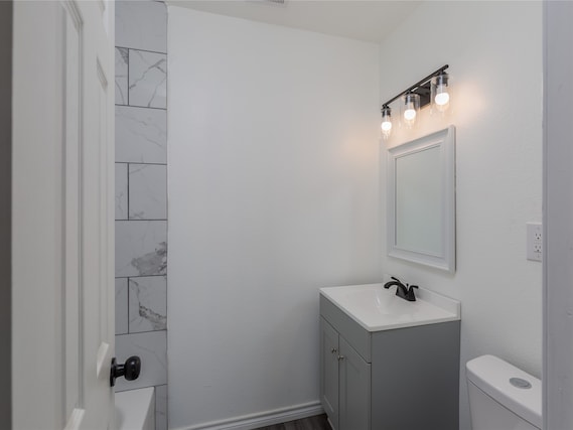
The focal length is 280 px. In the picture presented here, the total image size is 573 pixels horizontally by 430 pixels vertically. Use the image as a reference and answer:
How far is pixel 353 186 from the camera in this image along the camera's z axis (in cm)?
190

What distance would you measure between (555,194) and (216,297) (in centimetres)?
165

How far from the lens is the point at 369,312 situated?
4.64ft

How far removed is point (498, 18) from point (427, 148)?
0.59m

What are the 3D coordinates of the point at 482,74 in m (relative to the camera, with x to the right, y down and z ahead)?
(0.84, -0.60, 1.16)

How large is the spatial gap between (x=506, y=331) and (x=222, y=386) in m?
1.50

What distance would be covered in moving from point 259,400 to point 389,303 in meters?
1.00

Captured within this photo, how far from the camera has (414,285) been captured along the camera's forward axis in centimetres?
158

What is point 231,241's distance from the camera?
1.72m

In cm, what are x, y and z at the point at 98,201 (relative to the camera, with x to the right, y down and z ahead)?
(-40, -3, 62)

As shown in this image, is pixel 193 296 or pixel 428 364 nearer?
pixel 428 364

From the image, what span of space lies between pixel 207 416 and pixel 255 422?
0.29 m

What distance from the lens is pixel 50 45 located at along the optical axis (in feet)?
1.19

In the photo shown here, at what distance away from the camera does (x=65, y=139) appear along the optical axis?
0.42m

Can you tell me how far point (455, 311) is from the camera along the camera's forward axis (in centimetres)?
128

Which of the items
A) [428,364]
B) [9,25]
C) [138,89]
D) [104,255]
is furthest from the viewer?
[138,89]

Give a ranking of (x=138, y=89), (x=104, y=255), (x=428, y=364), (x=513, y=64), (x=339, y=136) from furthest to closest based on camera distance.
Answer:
(x=339, y=136) → (x=138, y=89) → (x=428, y=364) → (x=513, y=64) → (x=104, y=255)

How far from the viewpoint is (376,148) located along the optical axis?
1.94 metres

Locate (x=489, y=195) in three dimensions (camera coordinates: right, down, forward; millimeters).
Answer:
(857, -81, 1144)

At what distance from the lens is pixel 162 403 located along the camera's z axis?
5.23 ft

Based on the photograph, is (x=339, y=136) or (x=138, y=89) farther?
(x=339, y=136)

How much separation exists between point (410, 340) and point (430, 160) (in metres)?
0.91

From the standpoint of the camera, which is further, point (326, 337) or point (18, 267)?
point (326, 337)
